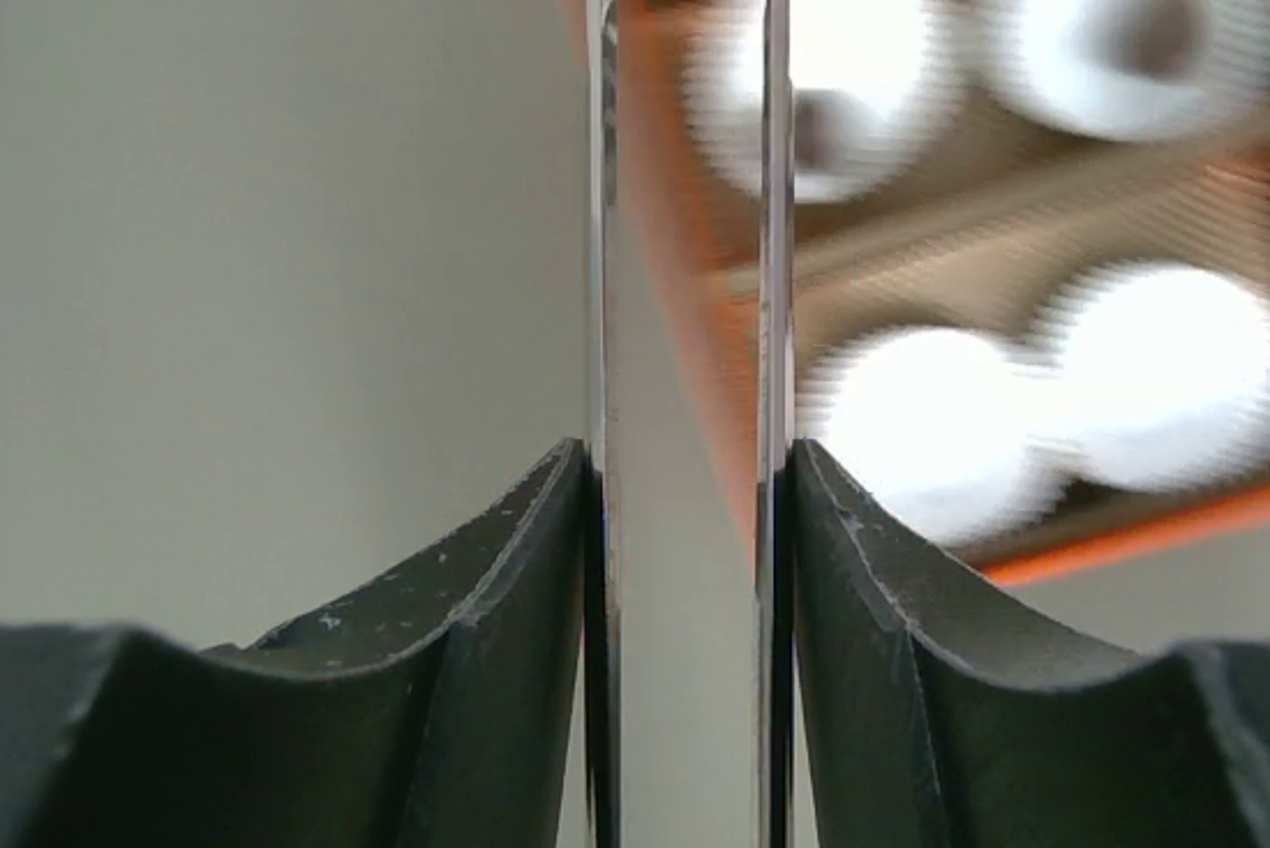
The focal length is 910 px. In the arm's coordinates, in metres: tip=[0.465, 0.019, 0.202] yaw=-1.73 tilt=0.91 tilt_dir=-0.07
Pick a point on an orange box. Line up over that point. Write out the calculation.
Orange box: at (1220, 514)
Where the gripper would land: (745, 403)
Offset right in the image ≈ 0.144 m
Offset up in the image ≈ -0.028 m
Image right, in the arm's axes = (cos(yaw), sin(yaw)) = (cos(-1.73), sin(-1.73)) = (-0.159, -0.987)
Image up, in the arm's axes = (-sin(yaw), cos(yaw)) = (0.987, -0.159)
Move = offset right * image right + offset up * image up = 0.144 * (-0.159, -0.987) + (-0.028) * (0.987, -0.159) = (-0.051, -0.138) m
New position = tip + move = (0.465, 0.019) + (-0.051, -0.138) = (0.414, -0.119) m
Length of the move = sqrt((-0.051)^2 + (-0.138)^2) = 0.147 m
Lined up to begin with (within 0.02 m)? 0.147 >= 0.02, so no
